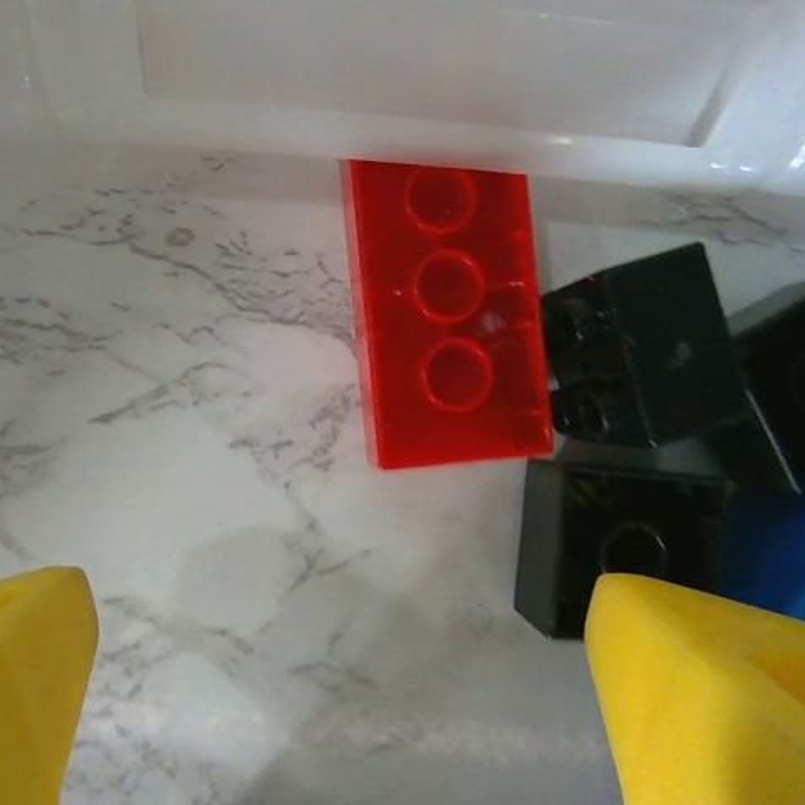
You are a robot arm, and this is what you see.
From which side should air be blown at the marble to move it toward the photo's middle, right or left?
=> left
If the red lego @ (440,235) were turned to face the marble, would it be facing to the right or left in the photo?
=> left
If the items were listed from top to bottom as they appear in the image, would the red lego @ (440,235) come before the marble?
=> yes
